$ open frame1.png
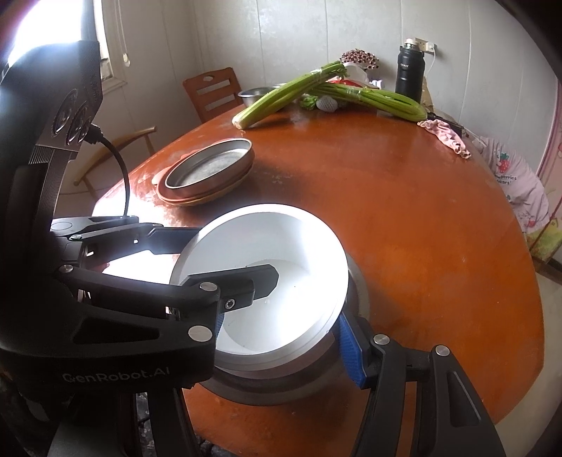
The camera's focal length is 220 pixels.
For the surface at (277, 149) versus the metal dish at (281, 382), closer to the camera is the metal dish at (281, 382).
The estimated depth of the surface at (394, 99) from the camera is 494mm.
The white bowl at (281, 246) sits 150mm from the camera.
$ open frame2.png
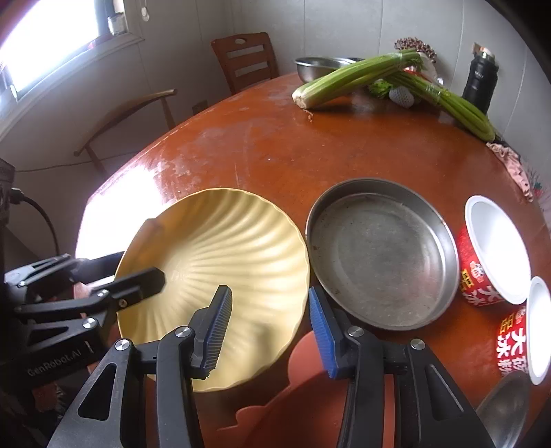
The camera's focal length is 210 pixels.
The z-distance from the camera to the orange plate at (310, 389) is 94mm.
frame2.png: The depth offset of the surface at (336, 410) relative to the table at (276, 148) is -156mm.
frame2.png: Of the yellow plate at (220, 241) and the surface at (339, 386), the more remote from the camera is the yellow plate at (220, 241).
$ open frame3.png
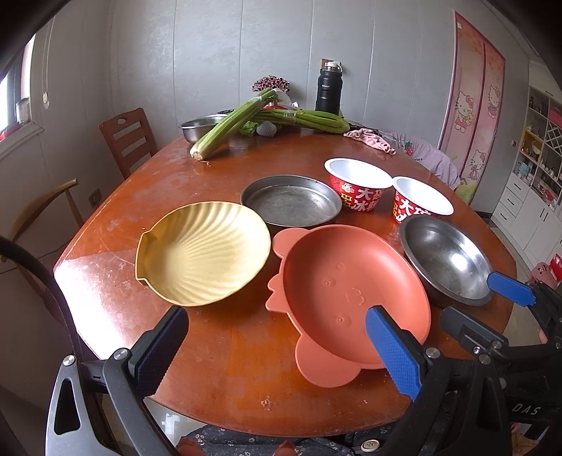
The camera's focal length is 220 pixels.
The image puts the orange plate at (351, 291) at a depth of 196mm.
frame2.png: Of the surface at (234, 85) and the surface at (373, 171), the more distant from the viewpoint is the surface at (234, 85).
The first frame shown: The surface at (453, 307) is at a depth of 160mm.
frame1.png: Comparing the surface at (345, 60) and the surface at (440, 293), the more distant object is the surface at (345, 60).
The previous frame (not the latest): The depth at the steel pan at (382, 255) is 160mm.
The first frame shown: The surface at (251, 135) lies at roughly 449mm from the camera.
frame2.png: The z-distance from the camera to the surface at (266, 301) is 135mm.
